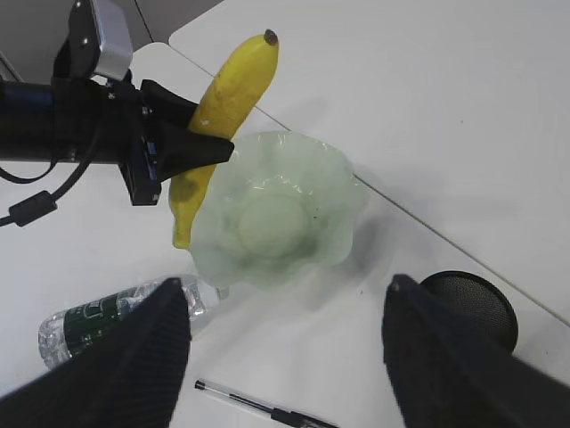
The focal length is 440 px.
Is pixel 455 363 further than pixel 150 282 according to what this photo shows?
No

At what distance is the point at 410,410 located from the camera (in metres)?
0.10

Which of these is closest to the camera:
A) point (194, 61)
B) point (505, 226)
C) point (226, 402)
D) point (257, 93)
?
point (257, 93)

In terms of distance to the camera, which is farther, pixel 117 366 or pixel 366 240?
pixel 366 240

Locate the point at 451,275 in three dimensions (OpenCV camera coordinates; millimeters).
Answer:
(144, 68, 383)

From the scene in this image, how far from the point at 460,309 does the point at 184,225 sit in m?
0.27

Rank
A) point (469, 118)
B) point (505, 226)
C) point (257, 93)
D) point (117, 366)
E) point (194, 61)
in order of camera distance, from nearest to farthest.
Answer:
1. point (117, 366)
2. point (257, 93)
3. point (505, 226)
4. point (469, 118)
5. point (194, 61)

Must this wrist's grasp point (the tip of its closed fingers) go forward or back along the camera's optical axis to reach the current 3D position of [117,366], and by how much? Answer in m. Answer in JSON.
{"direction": "back", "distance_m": 0.045}

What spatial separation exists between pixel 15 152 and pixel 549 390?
0.32 m

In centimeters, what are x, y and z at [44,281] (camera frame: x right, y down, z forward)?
(-29.8, 10.4, 54.3)

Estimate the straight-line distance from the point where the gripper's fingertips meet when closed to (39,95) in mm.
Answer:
253

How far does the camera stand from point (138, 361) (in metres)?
0.08

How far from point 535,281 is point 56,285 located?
0.55 m

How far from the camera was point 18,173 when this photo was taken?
0.65m

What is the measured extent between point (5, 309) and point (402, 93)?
599 millimetres

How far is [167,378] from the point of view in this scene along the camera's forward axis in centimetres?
10.0

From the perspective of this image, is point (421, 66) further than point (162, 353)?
Yes

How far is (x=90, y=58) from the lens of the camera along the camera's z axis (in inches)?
10.95

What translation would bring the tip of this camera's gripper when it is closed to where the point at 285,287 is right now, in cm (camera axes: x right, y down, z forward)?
(0.0, 7.8, 37.9)

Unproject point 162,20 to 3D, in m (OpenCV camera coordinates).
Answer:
(-0.397, -0.564, 1.405)

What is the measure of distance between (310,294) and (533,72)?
46.9cm

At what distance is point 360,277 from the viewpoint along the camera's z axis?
0.50m

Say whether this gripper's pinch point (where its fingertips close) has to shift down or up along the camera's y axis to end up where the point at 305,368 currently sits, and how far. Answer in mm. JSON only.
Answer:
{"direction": "down", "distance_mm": 149}

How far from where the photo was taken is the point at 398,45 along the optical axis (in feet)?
2.35

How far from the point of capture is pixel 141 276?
1.735 ft

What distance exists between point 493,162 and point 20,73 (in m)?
1.16

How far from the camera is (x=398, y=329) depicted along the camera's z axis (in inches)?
4.07
